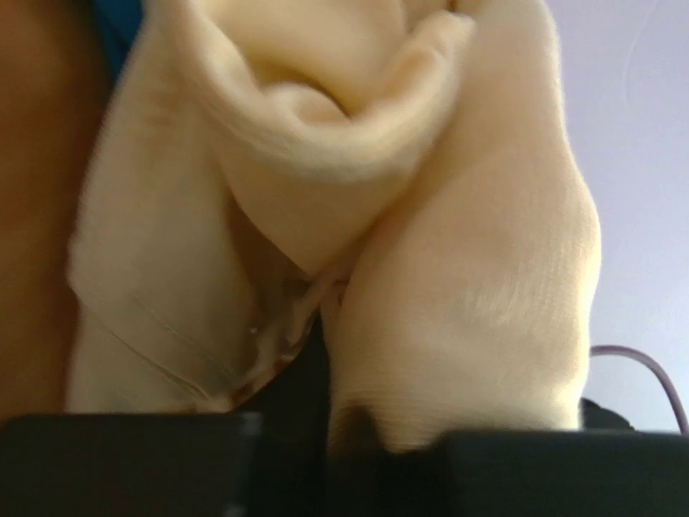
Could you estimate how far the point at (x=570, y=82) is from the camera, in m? 0.508 meters
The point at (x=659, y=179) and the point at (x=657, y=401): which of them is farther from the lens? the point at (x=657, y=401)
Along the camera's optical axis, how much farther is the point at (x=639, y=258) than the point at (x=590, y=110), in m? 0.094 meters
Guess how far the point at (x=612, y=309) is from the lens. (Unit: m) 0.671 meters
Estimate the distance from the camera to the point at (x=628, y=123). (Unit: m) 0.517 meters
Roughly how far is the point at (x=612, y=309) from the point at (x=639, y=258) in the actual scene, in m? 0.094 meters
